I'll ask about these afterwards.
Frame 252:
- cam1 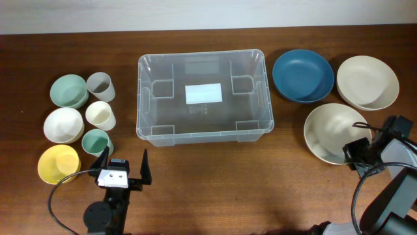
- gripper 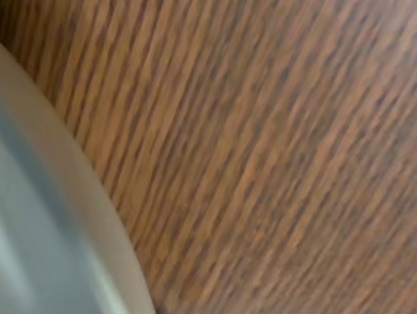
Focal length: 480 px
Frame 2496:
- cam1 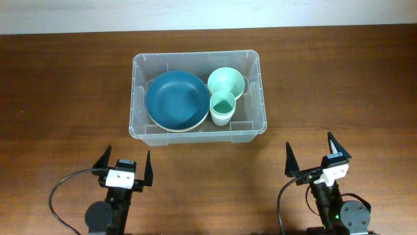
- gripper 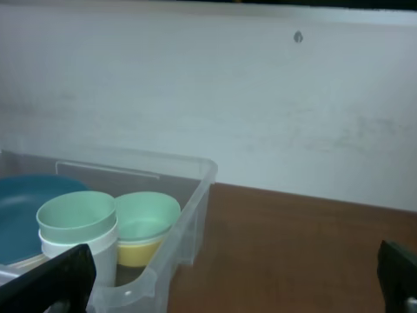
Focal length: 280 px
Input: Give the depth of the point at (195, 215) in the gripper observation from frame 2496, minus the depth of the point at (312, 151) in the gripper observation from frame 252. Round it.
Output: 29 cm.
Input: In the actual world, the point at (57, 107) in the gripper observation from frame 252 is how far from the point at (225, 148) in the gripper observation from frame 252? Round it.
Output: ~3 cm.
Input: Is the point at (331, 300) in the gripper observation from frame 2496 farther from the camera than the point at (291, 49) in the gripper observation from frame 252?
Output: Yes.
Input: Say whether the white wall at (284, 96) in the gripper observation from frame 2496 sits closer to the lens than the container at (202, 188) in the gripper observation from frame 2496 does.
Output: No.
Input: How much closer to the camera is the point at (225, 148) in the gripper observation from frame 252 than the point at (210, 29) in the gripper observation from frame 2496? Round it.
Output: 48 cm.
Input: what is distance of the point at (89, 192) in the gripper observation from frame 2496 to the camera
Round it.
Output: ~35 cm.
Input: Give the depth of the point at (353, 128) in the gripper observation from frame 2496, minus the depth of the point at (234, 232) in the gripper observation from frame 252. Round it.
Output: 46 cm.
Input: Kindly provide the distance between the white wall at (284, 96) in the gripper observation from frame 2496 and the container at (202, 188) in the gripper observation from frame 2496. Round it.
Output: ~32 cm.
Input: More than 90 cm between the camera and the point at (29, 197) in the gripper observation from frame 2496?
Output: No.
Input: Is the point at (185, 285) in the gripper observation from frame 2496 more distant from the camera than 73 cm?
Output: No.
